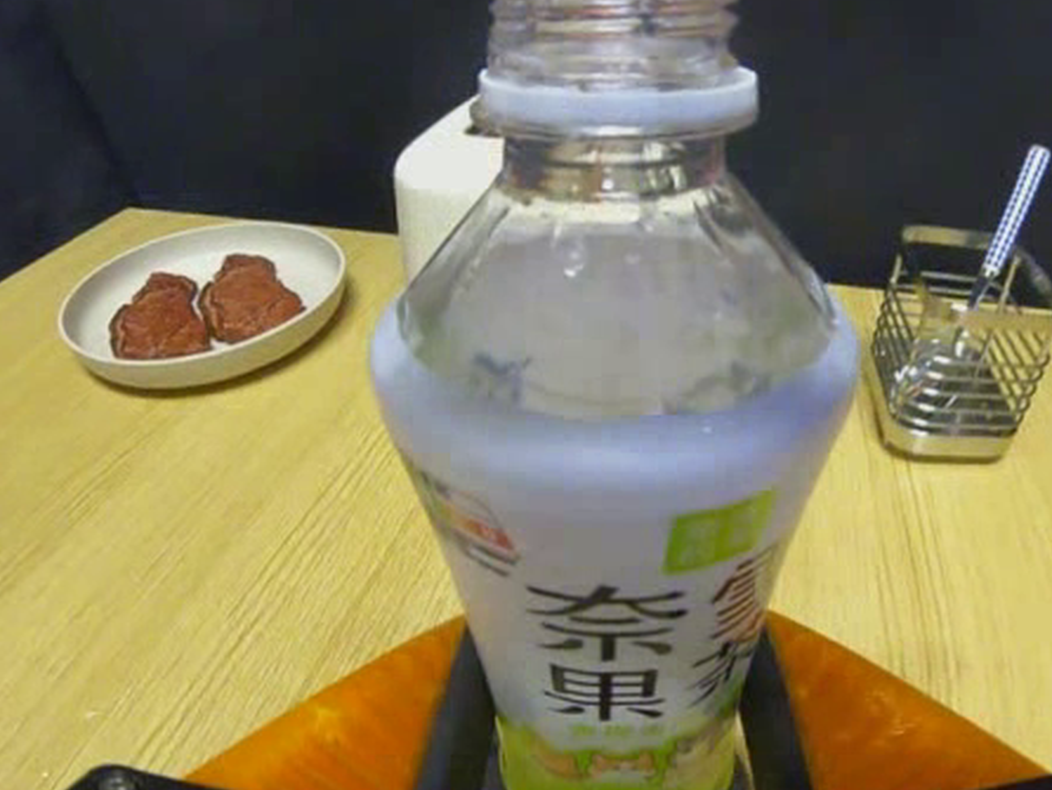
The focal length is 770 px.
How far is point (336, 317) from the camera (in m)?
0.479
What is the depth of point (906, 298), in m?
0.393
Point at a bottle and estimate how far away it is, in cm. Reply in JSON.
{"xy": [616, 338], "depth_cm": 7.7}
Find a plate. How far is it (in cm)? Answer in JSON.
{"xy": [291, 244], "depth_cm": 50.3}
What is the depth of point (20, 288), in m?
0.508
